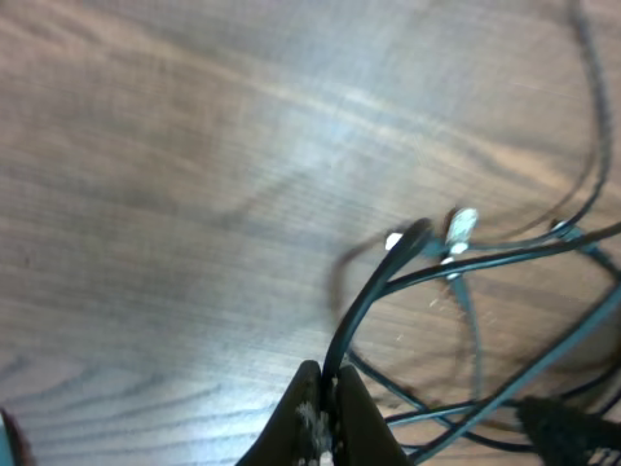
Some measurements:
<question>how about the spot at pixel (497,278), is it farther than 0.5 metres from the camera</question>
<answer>no</answer>
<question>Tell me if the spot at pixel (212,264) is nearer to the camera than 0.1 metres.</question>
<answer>no</answer>
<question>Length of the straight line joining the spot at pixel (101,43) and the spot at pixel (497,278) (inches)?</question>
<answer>about 9.1 inches</answer>
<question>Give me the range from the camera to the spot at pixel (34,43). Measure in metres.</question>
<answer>about 0.179 metres</answer>
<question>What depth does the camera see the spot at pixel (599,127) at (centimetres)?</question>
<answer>about 22.7 centimetres</answer>
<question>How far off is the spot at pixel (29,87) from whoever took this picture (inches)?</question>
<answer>about 7.2 inches</answer>
